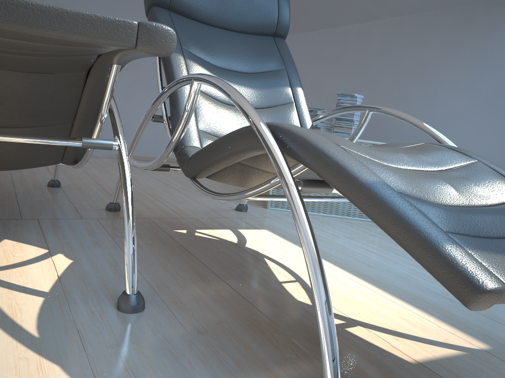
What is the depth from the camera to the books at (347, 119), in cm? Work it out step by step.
Edges: (351, 93), (345, 138)
Physical size across the view: about 30.7 cm
Size in pixels = sqrt((351 - 345)^2 + (138 - 93)^2) = 45 px
Focal length: about 440 px
Distance from the camera = focal length * physical size / size in pixels = 440 * 30.7 / 45 = 300.2 cm
